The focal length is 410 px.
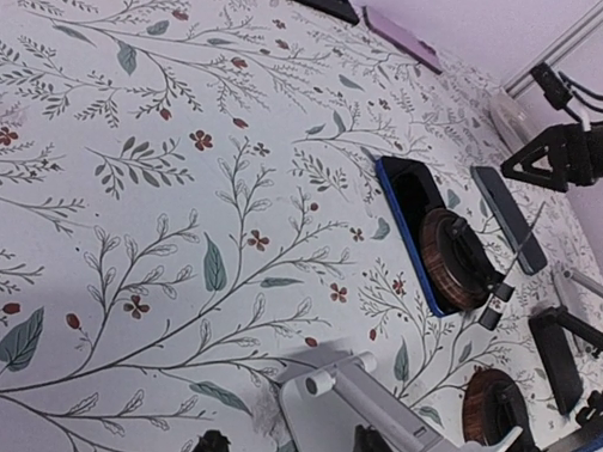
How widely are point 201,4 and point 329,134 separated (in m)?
0.183

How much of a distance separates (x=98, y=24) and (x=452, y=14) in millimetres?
575

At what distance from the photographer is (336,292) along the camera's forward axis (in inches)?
10.23

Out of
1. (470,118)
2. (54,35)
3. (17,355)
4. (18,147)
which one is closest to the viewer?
(17,355)

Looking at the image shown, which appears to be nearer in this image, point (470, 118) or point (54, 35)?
point (54, 35)

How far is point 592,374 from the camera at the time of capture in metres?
0.419

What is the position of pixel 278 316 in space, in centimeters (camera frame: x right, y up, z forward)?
(-1.3, -5.1, 22.9)

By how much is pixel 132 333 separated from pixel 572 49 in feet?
3.072

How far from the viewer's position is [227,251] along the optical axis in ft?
0.763

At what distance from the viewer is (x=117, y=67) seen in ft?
0.840

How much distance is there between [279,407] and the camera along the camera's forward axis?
202 millimetres

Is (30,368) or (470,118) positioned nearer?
(30,368)

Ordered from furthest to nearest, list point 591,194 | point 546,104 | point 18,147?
point 546,104 > point 591,194 > point 18,147

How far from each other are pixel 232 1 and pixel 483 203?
1.161 feet

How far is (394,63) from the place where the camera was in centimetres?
50.3

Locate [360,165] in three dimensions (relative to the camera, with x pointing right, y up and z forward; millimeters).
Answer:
(50, 52, 343)

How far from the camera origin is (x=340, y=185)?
314 mm

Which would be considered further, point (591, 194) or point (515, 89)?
point (515, 89)

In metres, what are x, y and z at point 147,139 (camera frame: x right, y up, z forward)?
(-0.097, 0.055, 0.241)

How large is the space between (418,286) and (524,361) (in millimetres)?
155

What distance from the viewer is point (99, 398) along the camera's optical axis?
157mm

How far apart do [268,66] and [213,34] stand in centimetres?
5.8

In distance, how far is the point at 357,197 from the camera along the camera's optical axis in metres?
0.318
